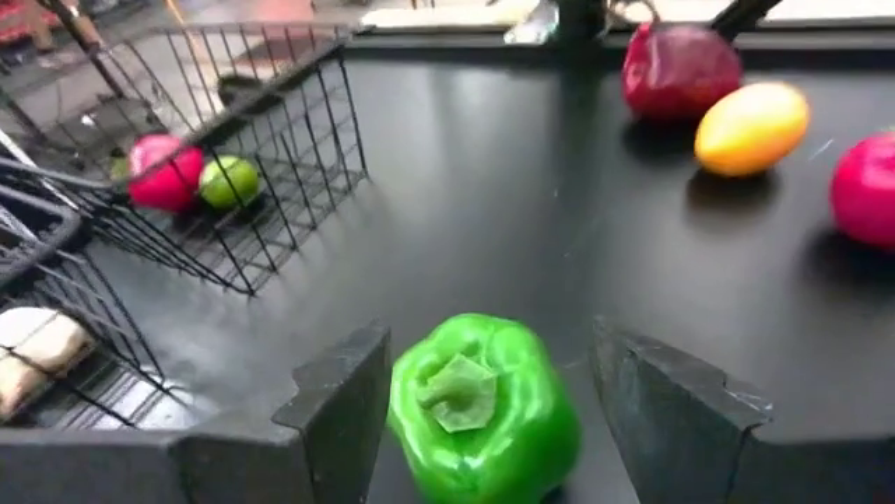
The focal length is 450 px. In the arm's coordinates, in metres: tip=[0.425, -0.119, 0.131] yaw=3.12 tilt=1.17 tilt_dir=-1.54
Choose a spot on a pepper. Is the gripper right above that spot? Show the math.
Pepper: pixel (483, 408)
Going straight down, the gripper lands at: (506, 450)
Error right in the picture ≈ -0.007 m
Error up in the picture ≈ 0.015 m
Picture right, in the arm's axes = (cos(yaw), sin(yaw)) = (cos(3.12), sin(3.12)) = (-1.000, 0.022)
Picture up, in the arm's axes = (-sin(yaw), cos(yaw)) = (-0.022, -1.000)
Move = error right × picture right + error up × picture up = -0.007 × (-1.000, 0.022) + 0.015 × (-0.022, -1.000) = (0.007, -0.015) m
Target = tip + move = (0.425, -0.119) + (0.007, -0.015) = (0.432, -0.134) m
Length of the move = √(0.007² + (-0.015)²) = 0.017 m
Lined up (within 0.02 m)? 0.017 < 0.02, so yes
